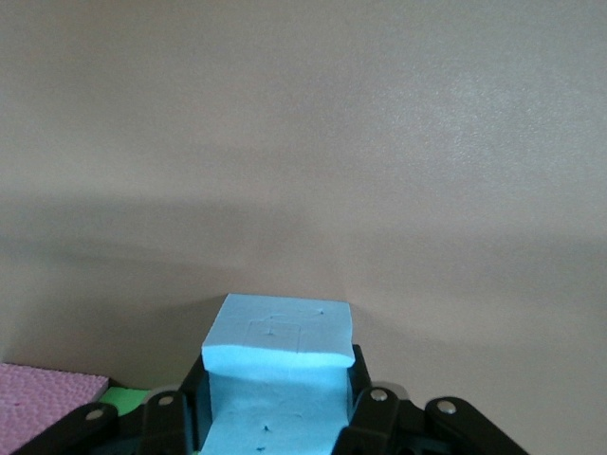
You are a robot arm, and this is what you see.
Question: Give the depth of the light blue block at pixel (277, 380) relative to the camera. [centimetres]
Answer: Approximately 13.0 centimetres.

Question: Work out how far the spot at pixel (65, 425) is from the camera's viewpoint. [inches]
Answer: Around 4.0 inches.

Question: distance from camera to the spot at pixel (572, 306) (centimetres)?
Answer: 18.9 centimetres.

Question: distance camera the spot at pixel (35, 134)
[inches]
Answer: The depth is 6.8 inches.

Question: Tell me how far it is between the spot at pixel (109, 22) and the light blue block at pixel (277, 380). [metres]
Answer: 0.172 metres or so.

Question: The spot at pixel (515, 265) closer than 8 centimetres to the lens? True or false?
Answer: false

